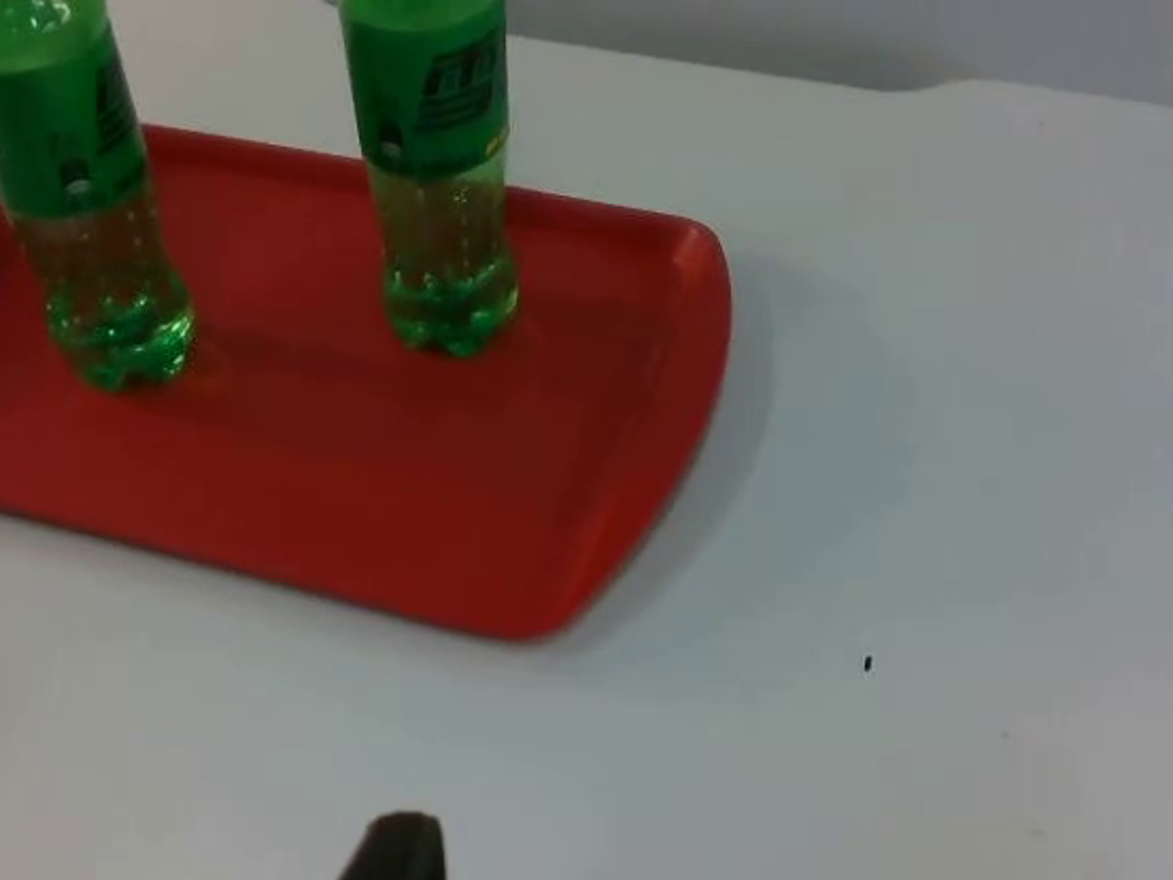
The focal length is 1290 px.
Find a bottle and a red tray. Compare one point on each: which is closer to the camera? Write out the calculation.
Bottle: at (47, 105), depth ~ 46.1 cm
Red tray: at (336, 462), depth ~ 53.7 cm
Comparison: 46.1 < 53.7
Closer to the camera: bottle
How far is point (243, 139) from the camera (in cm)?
67.4
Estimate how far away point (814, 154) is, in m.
0.671
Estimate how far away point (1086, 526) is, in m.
0.500
